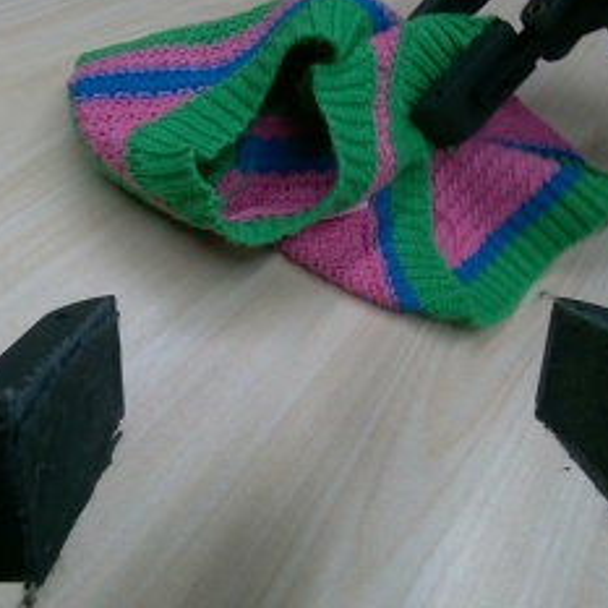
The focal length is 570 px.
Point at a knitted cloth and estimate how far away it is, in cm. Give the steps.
Position in the image: (246, 126)
Edge pixels: (144, 39), (592, 230)
Size in pixels = √((592 − 144)² + (230 − 39)²) = 487 px
True size ≈ 16.7 cm
Depth = focal length × true size ÷ size in pixels = 570 × 16.7 ÷ 487 = 19.5 cm
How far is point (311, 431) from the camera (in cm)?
15.2
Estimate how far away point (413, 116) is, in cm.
18.2
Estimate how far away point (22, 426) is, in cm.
6.6
